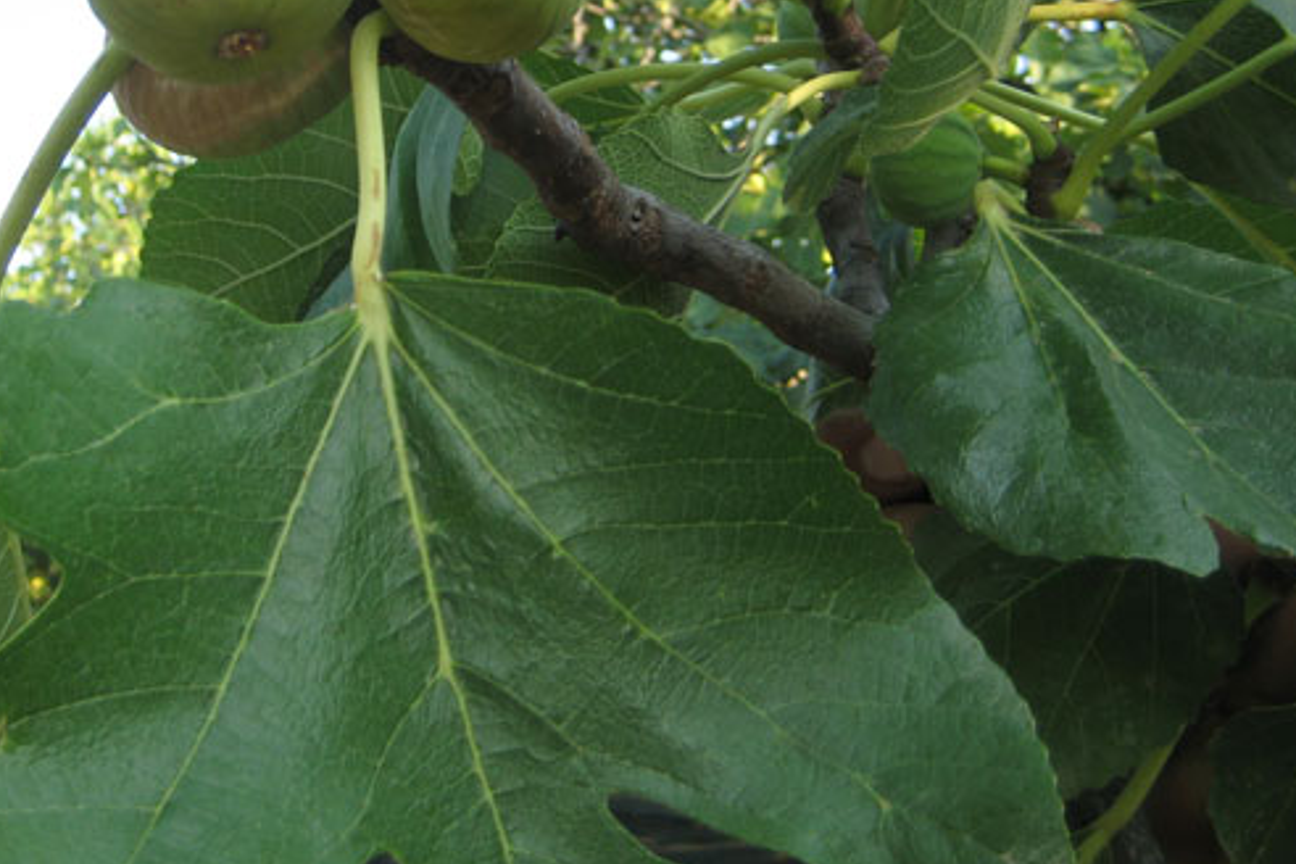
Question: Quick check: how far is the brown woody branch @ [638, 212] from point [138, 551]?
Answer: approximately 122 mm

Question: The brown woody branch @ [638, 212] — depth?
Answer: approximately 407 mm

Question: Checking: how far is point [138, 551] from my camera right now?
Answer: approximately 323 mm

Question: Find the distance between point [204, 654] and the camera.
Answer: approximately 322 mm

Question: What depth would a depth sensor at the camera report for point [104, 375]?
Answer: approximately 329 mm

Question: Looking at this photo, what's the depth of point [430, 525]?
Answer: approximately 338 mm

